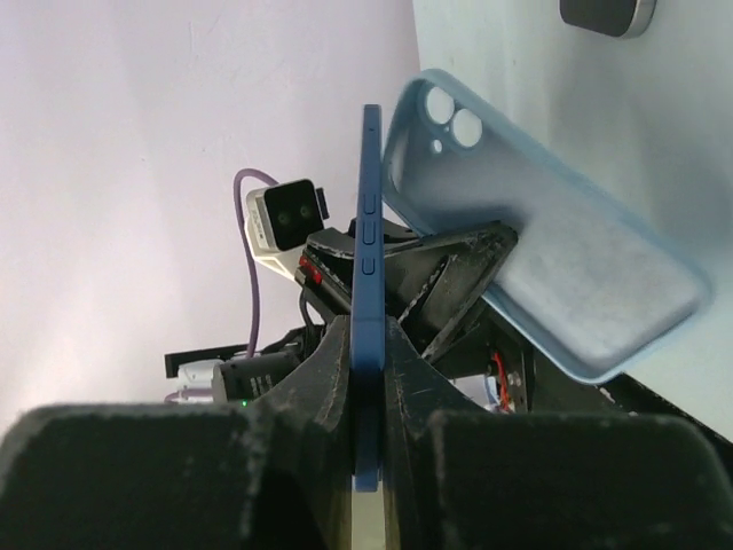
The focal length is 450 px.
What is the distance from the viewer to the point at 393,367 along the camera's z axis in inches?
3.94

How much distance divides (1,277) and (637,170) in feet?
2.98

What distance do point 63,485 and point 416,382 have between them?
6.7 centimetres

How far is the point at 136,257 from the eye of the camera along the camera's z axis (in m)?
0.74

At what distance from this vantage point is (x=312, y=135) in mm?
711

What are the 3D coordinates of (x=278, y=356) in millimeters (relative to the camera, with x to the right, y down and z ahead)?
(-61, 52, 296)

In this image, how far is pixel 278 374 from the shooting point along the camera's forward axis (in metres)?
0.29

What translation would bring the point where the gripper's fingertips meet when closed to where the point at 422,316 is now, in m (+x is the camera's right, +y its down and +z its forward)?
(0.027, 0.003, 0.082)

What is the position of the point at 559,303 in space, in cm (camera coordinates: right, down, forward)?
(8.3, 1.1, 19.8)

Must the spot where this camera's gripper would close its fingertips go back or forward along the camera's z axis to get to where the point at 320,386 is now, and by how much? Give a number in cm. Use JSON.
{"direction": "back", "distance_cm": 6.1}

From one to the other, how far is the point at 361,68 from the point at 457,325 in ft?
1.93

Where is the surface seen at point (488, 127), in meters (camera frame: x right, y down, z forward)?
(0.050, -0.064, 0.190)

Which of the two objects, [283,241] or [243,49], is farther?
[243,49]

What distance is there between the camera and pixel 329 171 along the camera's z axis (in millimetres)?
726

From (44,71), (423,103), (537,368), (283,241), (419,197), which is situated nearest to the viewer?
(423,103)

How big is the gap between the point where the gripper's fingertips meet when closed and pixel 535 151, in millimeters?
101

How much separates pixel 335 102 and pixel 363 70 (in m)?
0.07

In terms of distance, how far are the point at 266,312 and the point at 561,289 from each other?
2.070ft

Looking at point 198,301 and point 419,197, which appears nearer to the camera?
point 419,197

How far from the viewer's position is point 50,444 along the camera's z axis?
33mm

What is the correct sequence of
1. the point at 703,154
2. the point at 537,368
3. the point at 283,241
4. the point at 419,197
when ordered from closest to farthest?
the point at 703,154
the point at 419,197
the point at 283,241
the point at 537,368

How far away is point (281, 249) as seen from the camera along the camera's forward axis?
0.978ft

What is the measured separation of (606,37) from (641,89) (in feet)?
0.13

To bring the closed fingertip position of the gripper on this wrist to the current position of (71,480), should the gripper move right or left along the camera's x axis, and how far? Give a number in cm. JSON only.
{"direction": "left", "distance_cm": 2.0}

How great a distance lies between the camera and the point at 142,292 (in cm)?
75.5

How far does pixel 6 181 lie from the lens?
0.70m

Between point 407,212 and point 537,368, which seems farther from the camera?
point 537,368
